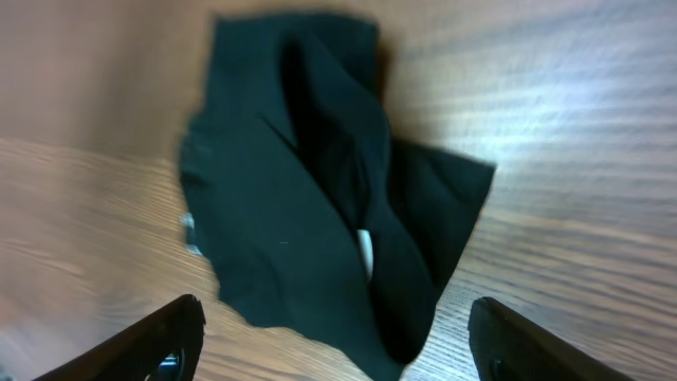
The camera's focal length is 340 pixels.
| forward end effector travel left to the black fabric @ 334,181 | 12 cm. |
